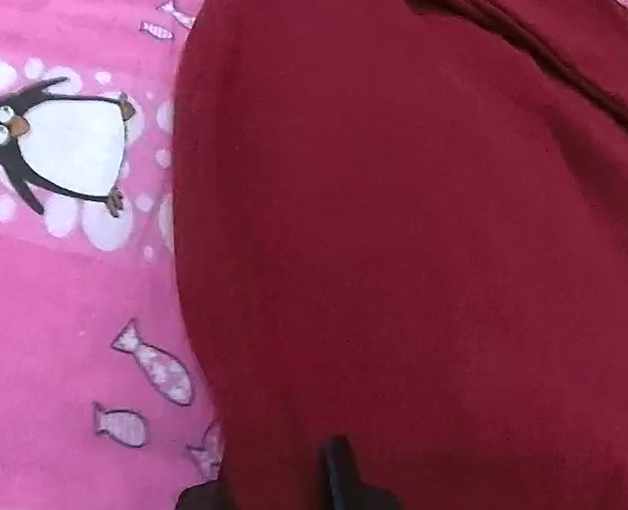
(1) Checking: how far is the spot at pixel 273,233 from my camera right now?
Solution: It's about 5.6 in away.
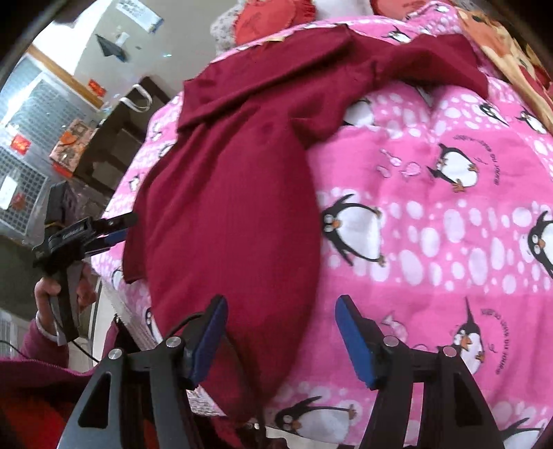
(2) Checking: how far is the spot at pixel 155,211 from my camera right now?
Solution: It's about 9.5 in away.
